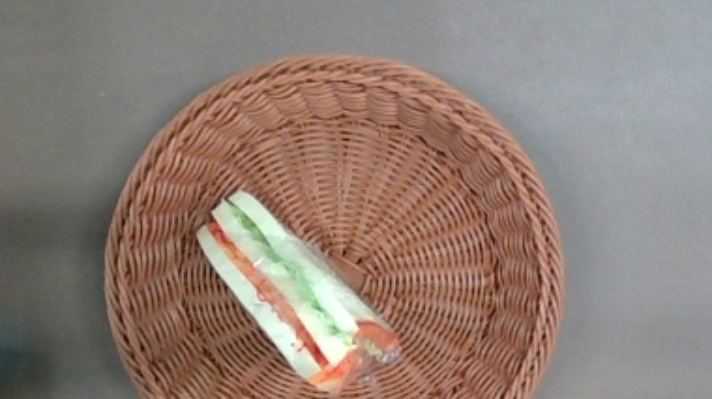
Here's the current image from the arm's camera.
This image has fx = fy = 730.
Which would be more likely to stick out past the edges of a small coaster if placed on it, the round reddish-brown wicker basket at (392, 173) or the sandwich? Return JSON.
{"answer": "the round reddish-brown wicker basket"}
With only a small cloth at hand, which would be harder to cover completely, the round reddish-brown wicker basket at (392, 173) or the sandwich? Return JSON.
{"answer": "the round reddish-brown wicker basket"}
